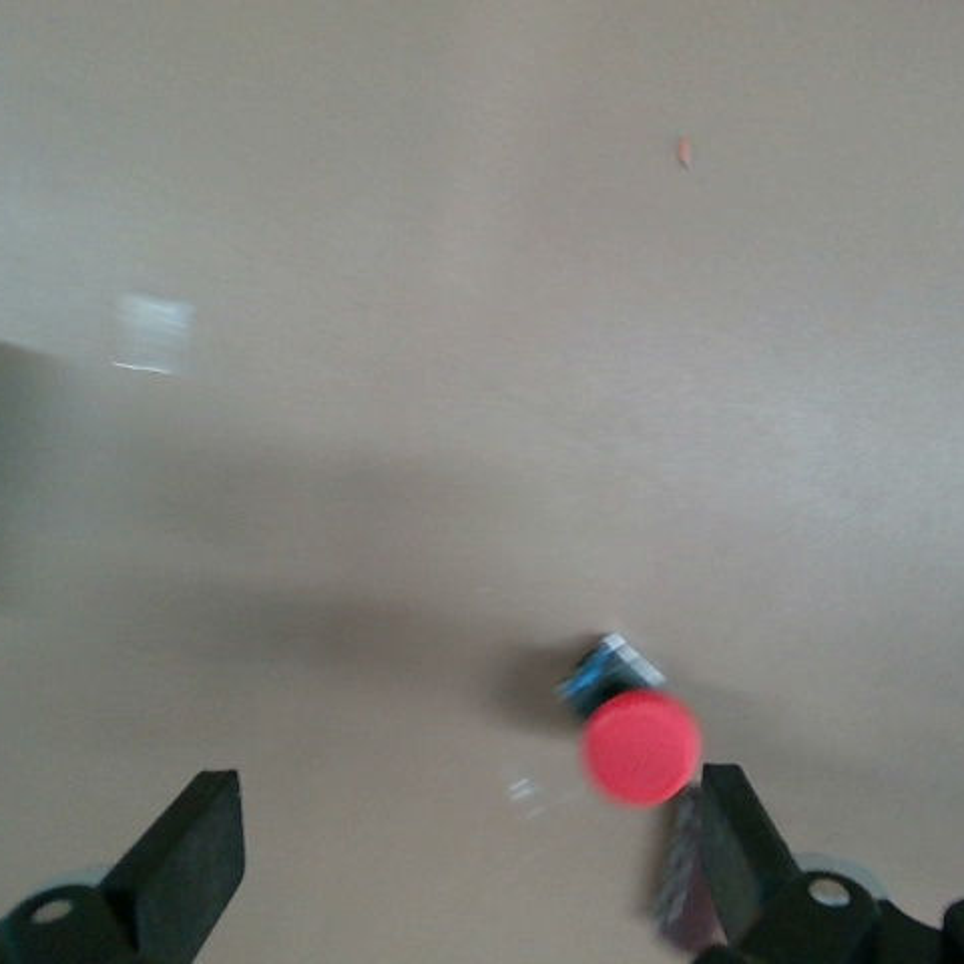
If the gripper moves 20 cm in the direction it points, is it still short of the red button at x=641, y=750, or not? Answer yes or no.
no
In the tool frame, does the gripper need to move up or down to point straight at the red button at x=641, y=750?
down
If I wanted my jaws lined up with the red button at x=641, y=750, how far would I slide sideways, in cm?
4.8 cm to the right
